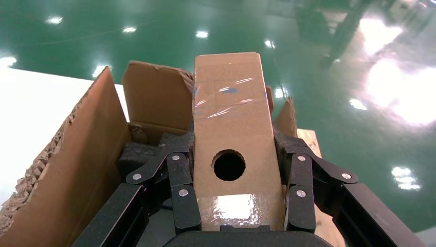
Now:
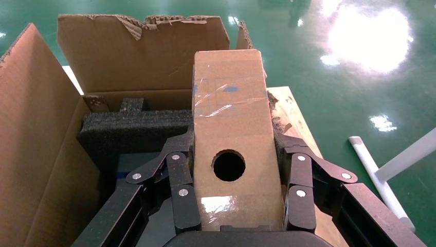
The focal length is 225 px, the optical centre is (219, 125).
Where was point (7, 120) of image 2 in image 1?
[72, 153]
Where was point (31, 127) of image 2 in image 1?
[86, 158]
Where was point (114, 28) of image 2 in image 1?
[173, 78]
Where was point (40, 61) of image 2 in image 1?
[105, 97]
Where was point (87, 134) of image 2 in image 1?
[125, 162]
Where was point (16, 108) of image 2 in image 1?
[80, 142]
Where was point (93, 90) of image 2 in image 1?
[139, 120]
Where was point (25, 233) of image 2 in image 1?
out of view
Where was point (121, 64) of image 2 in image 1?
[169, 106]
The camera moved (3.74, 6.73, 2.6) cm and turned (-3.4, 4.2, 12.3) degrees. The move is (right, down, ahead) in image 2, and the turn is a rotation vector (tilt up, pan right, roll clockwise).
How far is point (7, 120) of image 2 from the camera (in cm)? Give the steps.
In image 1: (72, 153)
Lens distortion: small
Corrected for the turn = (72, 153) rotated by (3.4, -4.2, -12.3) degrees = (58, 174)
Disparity in y = 174 - 120 = 54 px
Pixels from centre = 174 - 125 = 49 px
Depth = (focal length * move down - pixels from centre * move ahead) / disparity = (225 * 6.73 - 49 * 2.6) / 54 = (1514.25 - 127.4) / 54 = 1386.85 / 54 = 25.7 cm
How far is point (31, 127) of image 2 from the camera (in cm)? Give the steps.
In image 1: (86, 158)
Lens distortion: small
Corrected for the turn = (86, 158) rotated by (3.4, -4.2, -12.3) degrees = (74, 176)
Disparity in y = 176 - 127 = 49 px
Pixels from centre = 176 - 125 = 51 px
Depth = (focal length * move down - pixels from centre * move ahead) / disparity = (225 * 6.73 - 51 * 2.6) / 49 = (1514.25 - 132.6) / 49 = 1381.65 / 49 = 28.2 cm
